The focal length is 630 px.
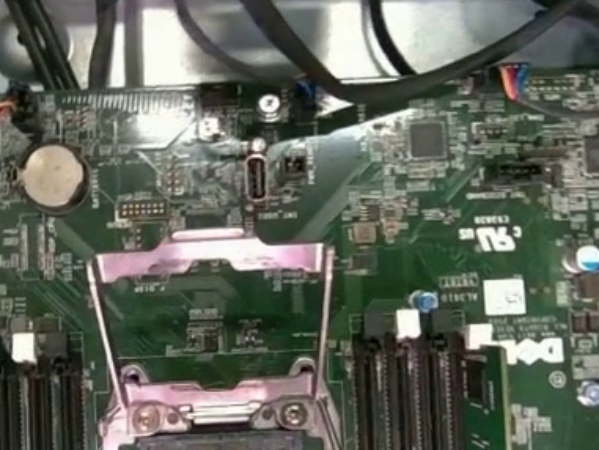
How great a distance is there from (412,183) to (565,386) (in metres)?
0.083

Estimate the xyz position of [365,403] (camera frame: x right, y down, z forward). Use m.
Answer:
(0.021, 0.057, 0.198)

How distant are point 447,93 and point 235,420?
0.128 m

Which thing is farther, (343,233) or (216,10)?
(216,10)

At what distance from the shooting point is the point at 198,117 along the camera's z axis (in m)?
0.208

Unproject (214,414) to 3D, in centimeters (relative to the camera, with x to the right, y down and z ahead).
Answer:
(-2.6, 5.9, 18.7)

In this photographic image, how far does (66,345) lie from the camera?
0.174 metres

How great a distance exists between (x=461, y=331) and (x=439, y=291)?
0.018 m

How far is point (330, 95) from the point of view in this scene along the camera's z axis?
0.701 feet

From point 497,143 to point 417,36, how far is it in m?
0.049

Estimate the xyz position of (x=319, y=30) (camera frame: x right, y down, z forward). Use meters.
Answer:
(0.007, -0.068, 0.231)

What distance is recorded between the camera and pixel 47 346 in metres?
0.173

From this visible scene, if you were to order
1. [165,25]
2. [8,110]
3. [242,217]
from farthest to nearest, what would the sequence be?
1. [165,25]
2. [242,217]
3. [8,110]

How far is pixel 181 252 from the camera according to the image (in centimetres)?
20.0

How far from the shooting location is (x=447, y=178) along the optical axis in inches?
8.46

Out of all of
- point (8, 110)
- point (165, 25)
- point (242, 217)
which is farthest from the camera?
point (165, 25)

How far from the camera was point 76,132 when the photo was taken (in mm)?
203

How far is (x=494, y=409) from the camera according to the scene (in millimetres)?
178

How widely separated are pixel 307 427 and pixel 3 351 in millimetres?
96

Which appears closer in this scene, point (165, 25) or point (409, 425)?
point (409, 425)

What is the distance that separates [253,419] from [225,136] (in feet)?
0.302

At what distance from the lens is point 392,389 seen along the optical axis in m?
0.199

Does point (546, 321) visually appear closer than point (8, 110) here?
No
